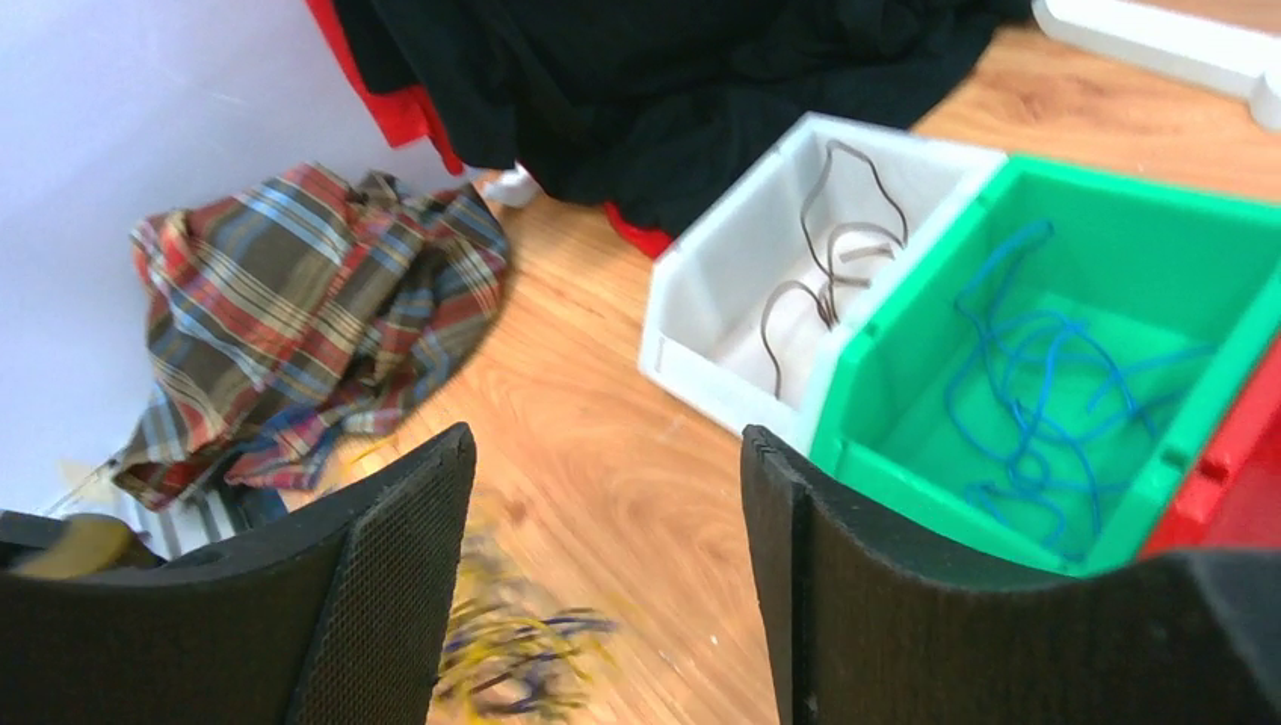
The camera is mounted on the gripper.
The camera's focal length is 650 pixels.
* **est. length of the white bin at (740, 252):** 18.8 centimetres.
